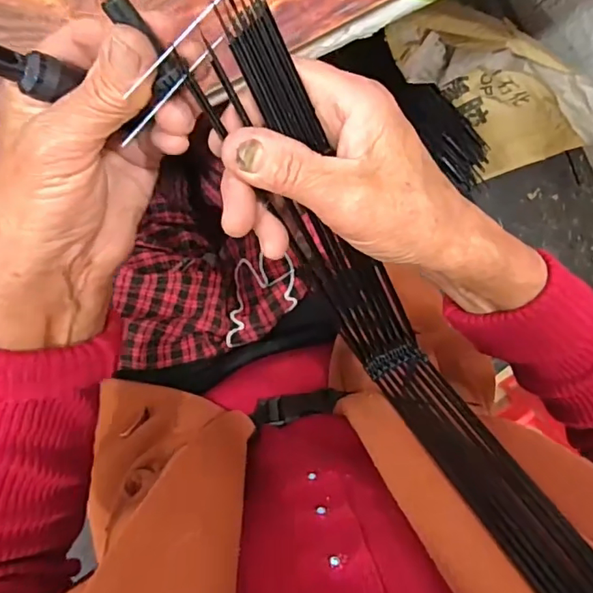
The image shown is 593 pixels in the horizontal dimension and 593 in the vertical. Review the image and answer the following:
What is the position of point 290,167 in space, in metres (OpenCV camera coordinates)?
(-0.001, -0.056, 0.217)

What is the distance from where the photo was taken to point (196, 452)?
0.859 ft

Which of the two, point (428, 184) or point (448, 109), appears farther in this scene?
point (448, 109)

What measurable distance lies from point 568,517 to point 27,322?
0.804 ft

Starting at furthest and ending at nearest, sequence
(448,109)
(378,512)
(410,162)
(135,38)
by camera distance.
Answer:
(448,109) → (378,512) → (410,162) → (135,38)

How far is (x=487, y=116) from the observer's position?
1111mm

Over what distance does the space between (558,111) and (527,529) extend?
1.051 metres

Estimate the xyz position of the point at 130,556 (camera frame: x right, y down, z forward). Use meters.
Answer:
(-0.057, 0.090, 0.197)

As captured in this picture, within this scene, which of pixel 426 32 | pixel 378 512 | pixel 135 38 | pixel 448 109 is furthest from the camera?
pixel 448 109

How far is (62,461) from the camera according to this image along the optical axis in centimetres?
30.2

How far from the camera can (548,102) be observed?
101.2 cm

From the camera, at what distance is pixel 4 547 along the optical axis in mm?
290

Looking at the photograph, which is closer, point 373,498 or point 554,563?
point 554,563

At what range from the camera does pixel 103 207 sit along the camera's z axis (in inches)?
9.23

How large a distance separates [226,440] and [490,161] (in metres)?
1.009

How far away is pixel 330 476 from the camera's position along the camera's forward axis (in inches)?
10.69

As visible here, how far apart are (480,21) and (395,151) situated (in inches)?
34.35

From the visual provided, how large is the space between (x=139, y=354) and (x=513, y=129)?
97.1cm

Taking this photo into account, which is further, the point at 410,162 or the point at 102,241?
the point at 102,241

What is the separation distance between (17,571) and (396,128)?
0.285 meters

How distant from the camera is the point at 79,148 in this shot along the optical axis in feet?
0.678

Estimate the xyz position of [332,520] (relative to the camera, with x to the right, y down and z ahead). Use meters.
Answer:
(0.017, 0.097, 0.237)

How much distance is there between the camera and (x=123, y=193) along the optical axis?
254 mm
